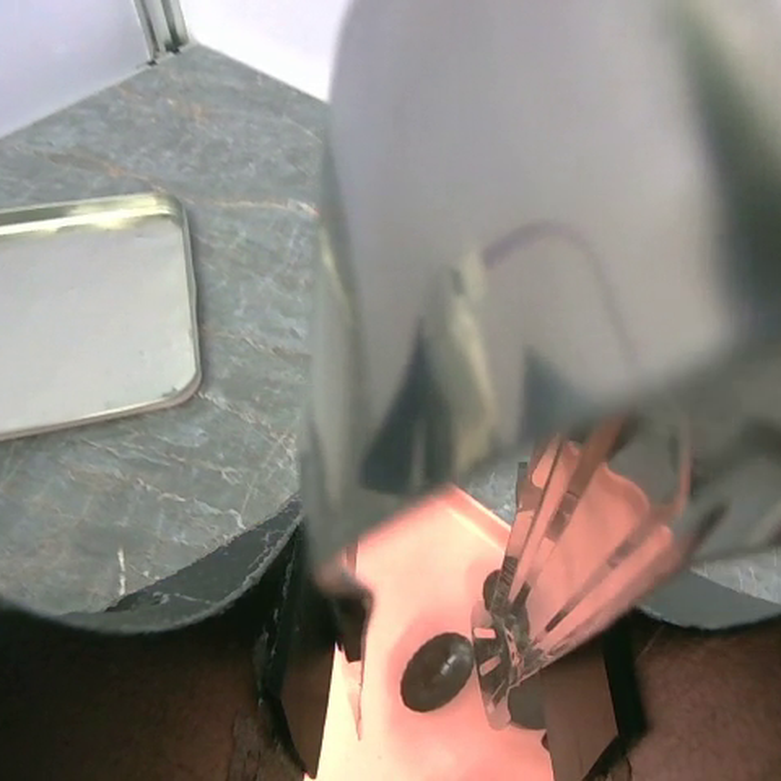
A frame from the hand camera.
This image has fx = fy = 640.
Lateral offset direction of the tray at (61, 305) relative to the TCP: left or right? Tell me briefly. Left, I think.
Teleop check — nudging the hand 0.46 m forward, would it still be short of the tray at (61, 305)? Return a boolean. false
